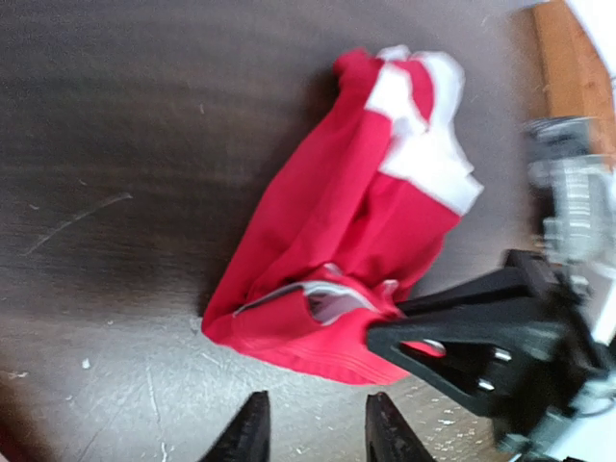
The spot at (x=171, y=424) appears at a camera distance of 131 mm.
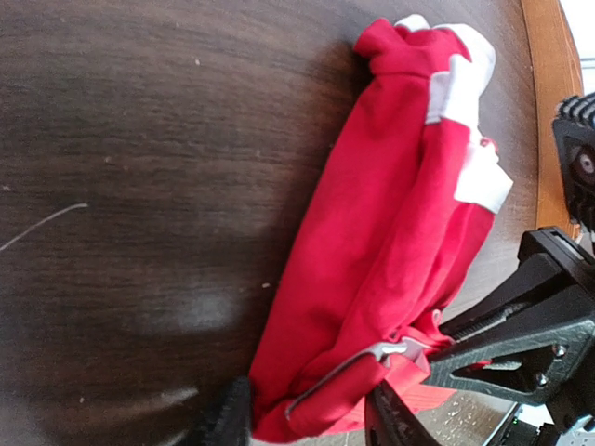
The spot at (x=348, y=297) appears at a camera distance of 94 mm.
